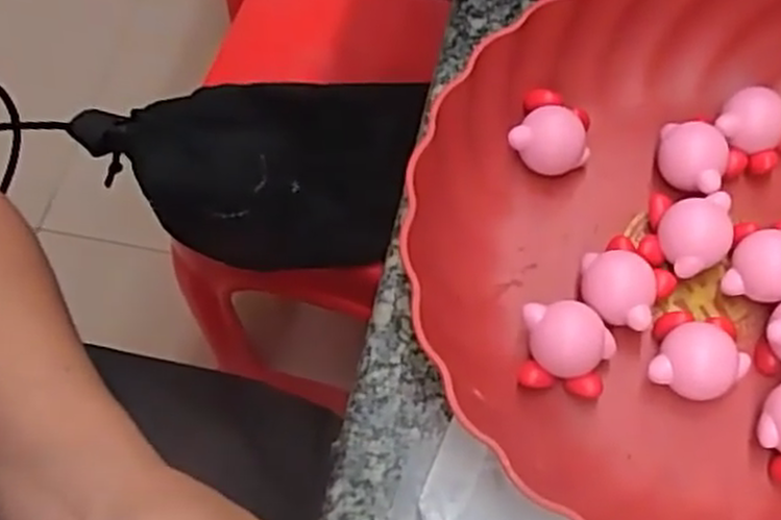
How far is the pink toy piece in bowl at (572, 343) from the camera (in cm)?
30.4
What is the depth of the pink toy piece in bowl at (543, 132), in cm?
34.1
